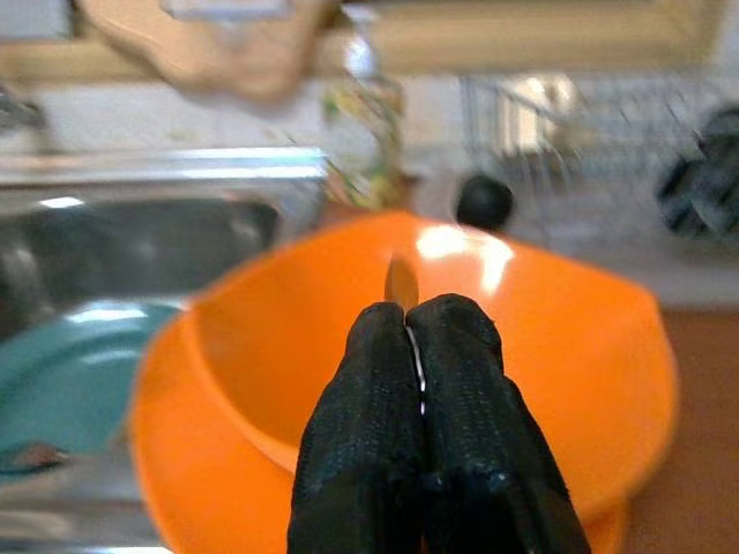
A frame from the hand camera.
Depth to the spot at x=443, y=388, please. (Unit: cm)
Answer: 6.8 cm
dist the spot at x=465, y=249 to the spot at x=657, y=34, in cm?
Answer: 46.4 cm
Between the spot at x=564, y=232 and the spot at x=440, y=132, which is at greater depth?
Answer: the spot at x=440, y=132
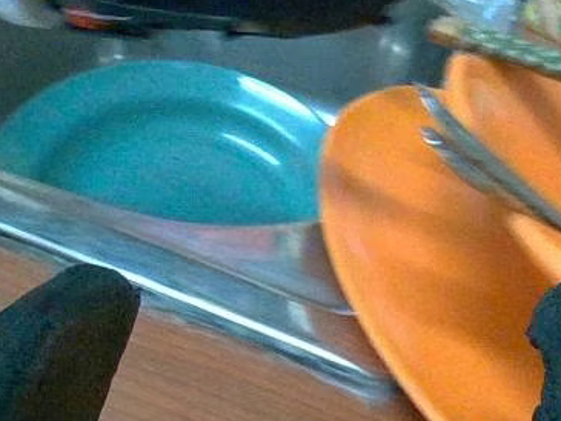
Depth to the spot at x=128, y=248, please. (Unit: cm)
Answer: 20.9 cm
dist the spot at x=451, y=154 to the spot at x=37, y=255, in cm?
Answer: 13.8 cm
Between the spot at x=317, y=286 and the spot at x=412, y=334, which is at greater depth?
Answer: the spot at x=317, y=286
